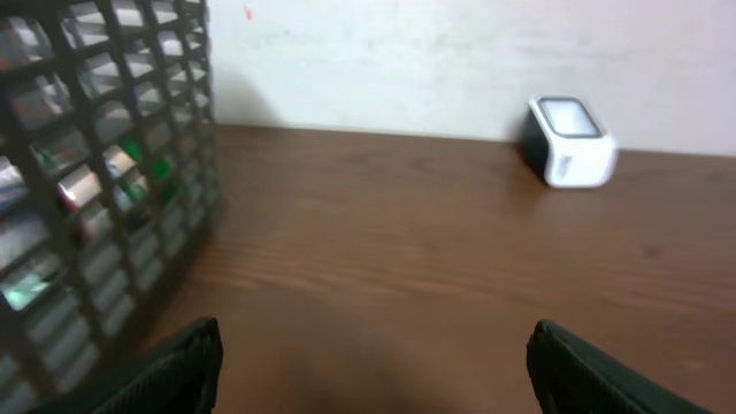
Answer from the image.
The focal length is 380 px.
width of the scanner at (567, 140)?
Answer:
12.7 centimetres
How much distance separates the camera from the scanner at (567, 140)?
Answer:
46.5 centimetres
